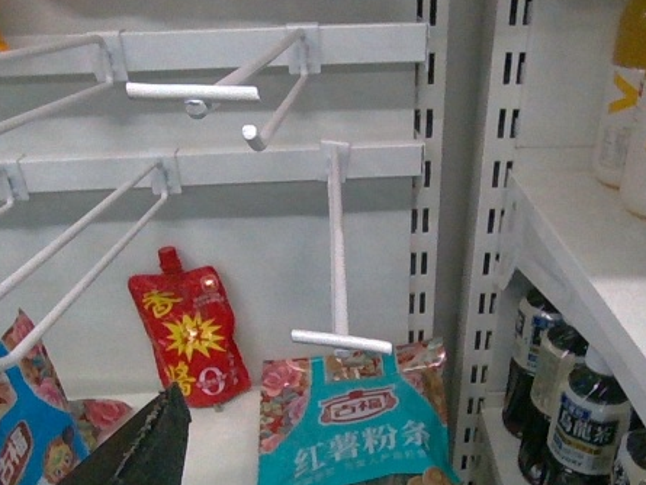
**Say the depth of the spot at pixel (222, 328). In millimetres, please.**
about 606mm

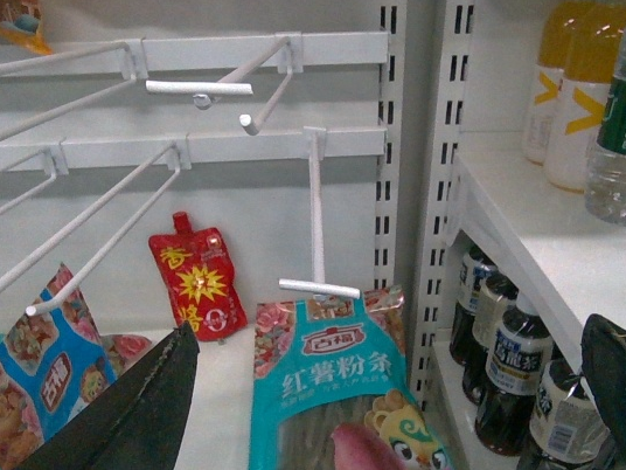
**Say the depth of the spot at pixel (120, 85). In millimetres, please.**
about 466mm

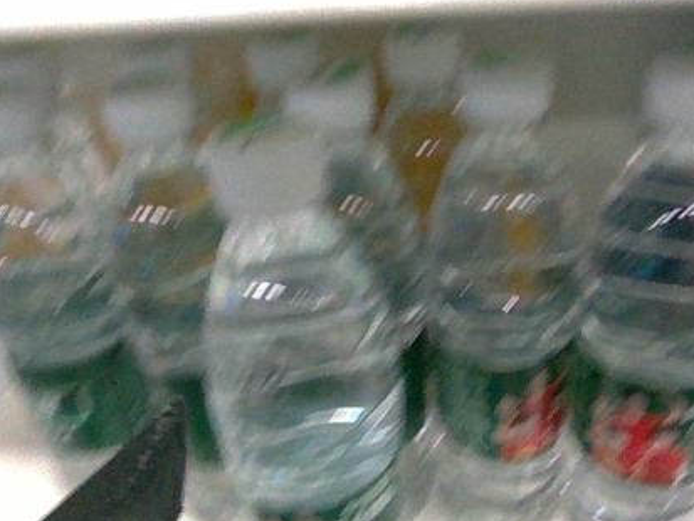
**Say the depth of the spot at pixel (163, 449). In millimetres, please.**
about 93mm

